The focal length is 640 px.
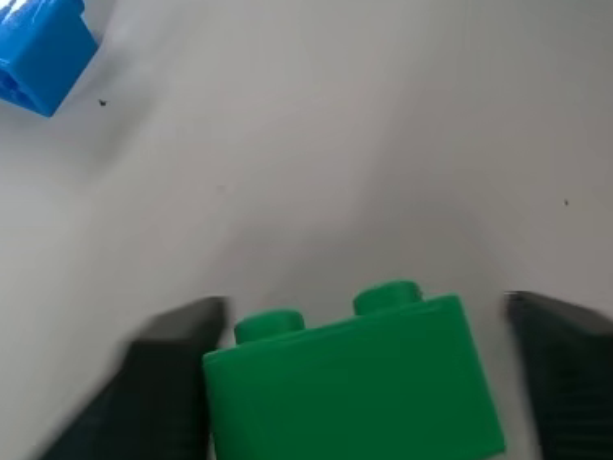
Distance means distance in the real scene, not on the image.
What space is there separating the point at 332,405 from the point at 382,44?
82mm

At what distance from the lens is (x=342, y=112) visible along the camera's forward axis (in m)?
0.132

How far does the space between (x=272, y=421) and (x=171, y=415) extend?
13mm

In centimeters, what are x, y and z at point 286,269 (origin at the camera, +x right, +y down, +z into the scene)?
(-0.3, 0.7, 12.0)

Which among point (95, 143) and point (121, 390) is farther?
point (95, 143)

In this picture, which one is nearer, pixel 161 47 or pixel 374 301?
pixel 374 301

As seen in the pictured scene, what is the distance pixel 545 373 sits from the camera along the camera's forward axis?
88 mm

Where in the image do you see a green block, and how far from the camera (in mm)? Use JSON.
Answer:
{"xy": [352, 400], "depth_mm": 83}

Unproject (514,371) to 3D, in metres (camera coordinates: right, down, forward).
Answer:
(0.034, 0.023, 0.103)

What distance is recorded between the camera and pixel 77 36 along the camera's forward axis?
13.2 centimetres

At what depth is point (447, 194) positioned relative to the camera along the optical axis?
12.2cm

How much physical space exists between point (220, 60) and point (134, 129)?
0.023m

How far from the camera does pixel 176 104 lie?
0.135m

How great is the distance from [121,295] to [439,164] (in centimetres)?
6.5

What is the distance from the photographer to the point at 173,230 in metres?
0.125

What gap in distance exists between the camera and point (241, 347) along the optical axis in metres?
0.087

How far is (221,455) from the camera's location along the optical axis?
0.083 metres

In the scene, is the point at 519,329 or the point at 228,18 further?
the point at 228,18
